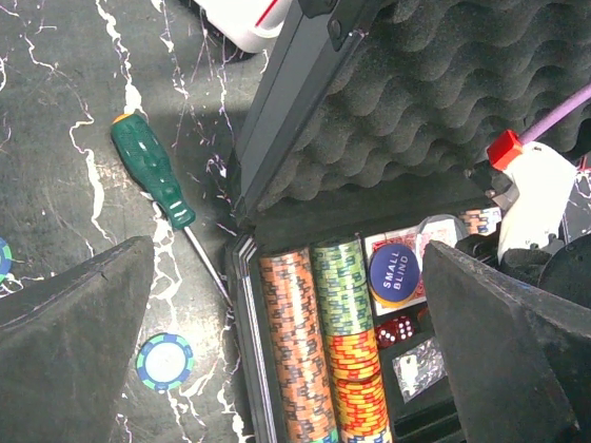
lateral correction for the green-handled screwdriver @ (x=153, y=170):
Left
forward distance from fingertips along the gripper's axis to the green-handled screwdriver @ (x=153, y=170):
13.1 cm
